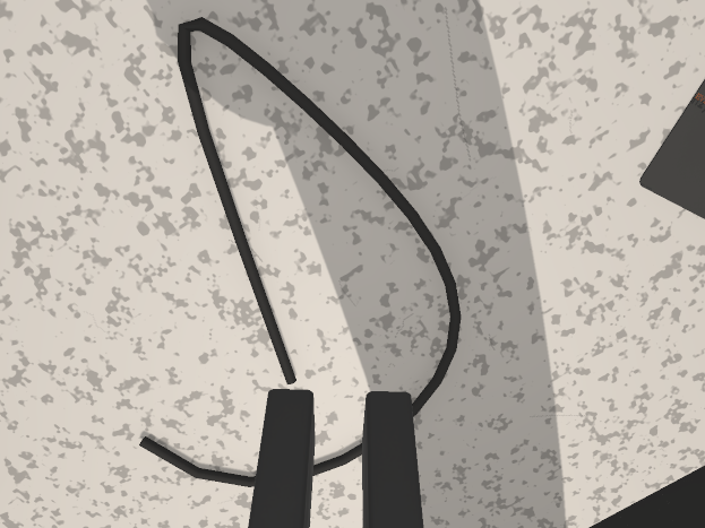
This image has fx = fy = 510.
Q1. The spot at (156,101) or the spot at (464,487), farther from camera?
A1. spot at (464,487)

Q2. camera to the spot at (367,283) distance pls
Answer in centimeters. Just the number.
A2. 23.0

Q3. how far apart the spot at (63,228) and the spot at (433,209)
Answer in centimeters. Just the number.
A3. 15.7

Q4. What's the camera depth reading for the spot at (437,146)? Answer in centimeters. Just the number.
A4. 21.1

Q5. Give the 3D distance separating the spot at (464,487) and the spot at (367,283). Answer in centimeters. Just the number.
A5. 13.1

Q6. Distance of the spot at (433,209) from camera < 10 centimeters? Yes or no?
A6. no

Q7. Report the depth value at the spot at (338,249). Answer in centimeters. Just the number.
A7. 22.4

Q8. For this image, determine the depth of the spot at (63,228). Answer in centimeters. Just the number.
A8. 21.5

